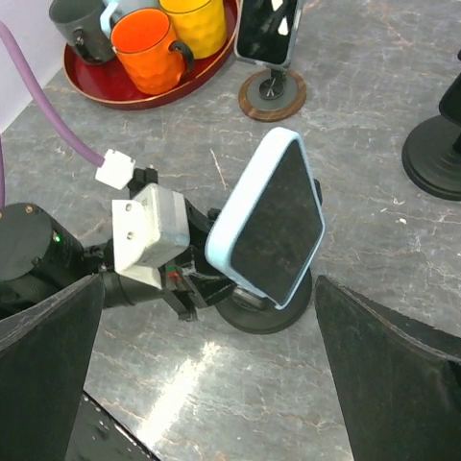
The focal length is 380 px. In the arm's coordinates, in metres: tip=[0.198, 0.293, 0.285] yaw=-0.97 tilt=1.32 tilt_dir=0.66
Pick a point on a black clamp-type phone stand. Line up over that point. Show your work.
Black clamp-type phone stand: at (458, 156)
Going straight down, the gripper lands at: (271, 362)
Offset right in the picture ~ 0.225 m
Offset up in the picture ~ 0.205 m
Picture right, in the arm's axes = (cos(yaw), sin(yaw)) = (cos(-0.97), sin(-0.97)) = (0.565, -0.825)
Picture up, in the arm's axes = (-sin(yaw), cos(yaw)) = (0.825, 0.565)
Move = offset right * picture right + offset up * picture up = 0.225 * (0.565, -0.825) + 0.205 * (0.825, 0.565) = (0.296, -0.070) m
Goal = tip + move = (0.198, 0.293) + (0.296, -0.070) = (0.494, 0.223) m
Length of the move = sqrt(0.296**2 + (-0.070)**2) = 0.304 m
Lined up already (within 0.02 m)? 0.304 >= 0.02, so no
